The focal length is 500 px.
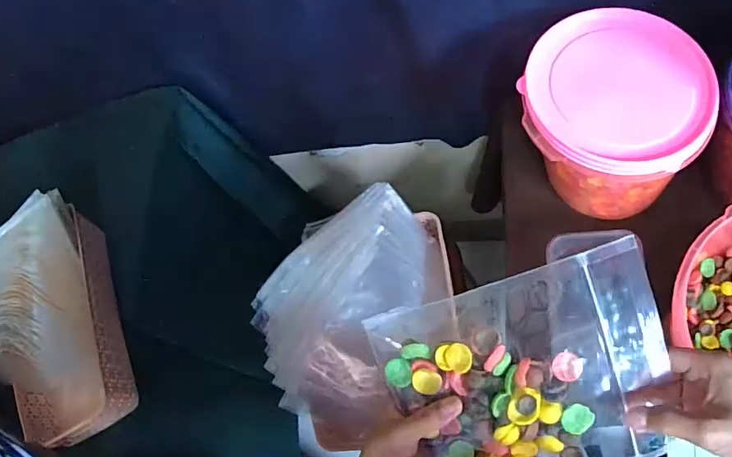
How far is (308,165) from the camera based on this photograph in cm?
103.5

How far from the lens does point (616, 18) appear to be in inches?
18.02

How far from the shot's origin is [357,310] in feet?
2.261

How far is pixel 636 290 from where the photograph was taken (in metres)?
0.272

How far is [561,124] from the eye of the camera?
45.3cm

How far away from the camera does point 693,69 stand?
413 mm

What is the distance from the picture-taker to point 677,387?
27.9 cm

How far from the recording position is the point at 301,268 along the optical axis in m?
0.695

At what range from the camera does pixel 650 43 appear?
1.430ft

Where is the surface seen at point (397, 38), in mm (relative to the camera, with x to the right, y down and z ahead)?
(33, -257, 650)

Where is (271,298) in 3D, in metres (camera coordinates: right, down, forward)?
(-0.133, 0.094, 0.681)

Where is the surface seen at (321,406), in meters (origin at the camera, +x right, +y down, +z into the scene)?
(-0.074, 0.256, 0.704)
